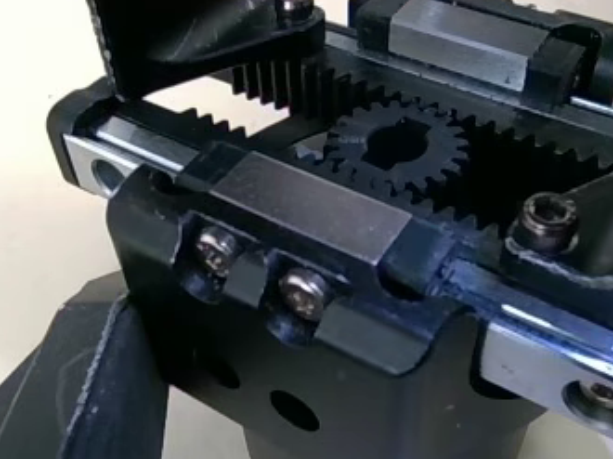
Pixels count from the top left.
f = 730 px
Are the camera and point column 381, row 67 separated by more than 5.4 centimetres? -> Yep
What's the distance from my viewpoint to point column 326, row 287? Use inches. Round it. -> 3
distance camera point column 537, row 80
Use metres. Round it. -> 0.08
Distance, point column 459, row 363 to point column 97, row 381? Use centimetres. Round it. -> 3
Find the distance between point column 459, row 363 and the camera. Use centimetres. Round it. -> 7
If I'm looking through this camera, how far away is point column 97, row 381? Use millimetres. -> 68
